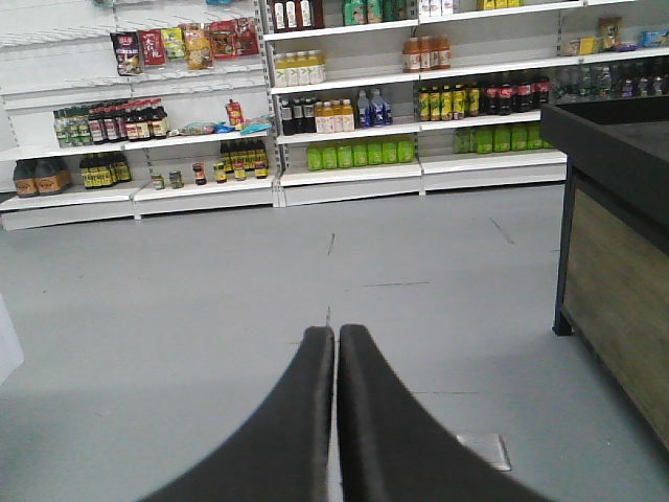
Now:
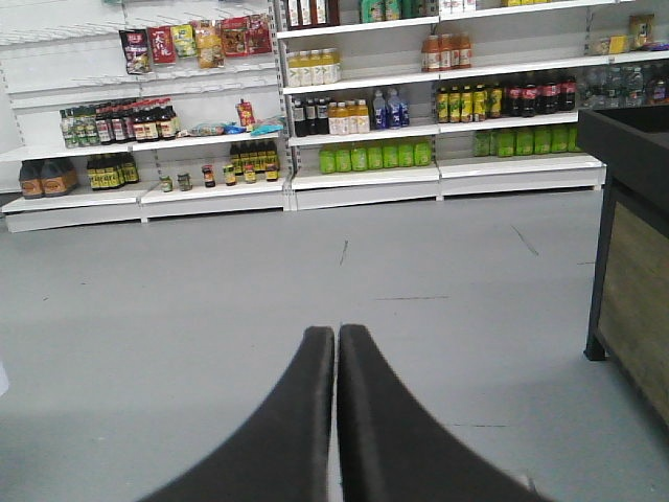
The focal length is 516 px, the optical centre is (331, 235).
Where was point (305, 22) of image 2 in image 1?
[291, 25]
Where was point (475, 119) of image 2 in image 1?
[454, 118]
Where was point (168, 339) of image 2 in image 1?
[166, 325]
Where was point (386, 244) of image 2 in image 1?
[371, 236]
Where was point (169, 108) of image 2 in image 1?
[160, 108]
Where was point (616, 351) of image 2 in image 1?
[578, 324]
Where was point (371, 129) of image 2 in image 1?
[356, 127]
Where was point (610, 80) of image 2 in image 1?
[581, 79]
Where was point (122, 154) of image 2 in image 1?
[115, 153]
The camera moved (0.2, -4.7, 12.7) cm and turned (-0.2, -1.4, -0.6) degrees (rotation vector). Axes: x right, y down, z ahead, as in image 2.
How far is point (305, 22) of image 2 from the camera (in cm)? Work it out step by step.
In image 1: (291, 25)
Lens distortion: small
Without the rotation = (291, 25) rotated by (0.2, 1.4, 0.6) degrees = (306, 23)
Disparity in x = 306 - 305 = 1 px, too small to triangulate
Depth ~ 291.0 cm
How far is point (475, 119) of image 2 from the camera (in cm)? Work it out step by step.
In image 1: (454, 118)
Lens distortion: small
Without the rotation = (454, 118) rotated by (0.2, 1.4, 0.6) degrees = (469, 117)
Disparity in x = 469 - 475 = -6 px, too small to triangulate
Depth ~ 303.8 cm
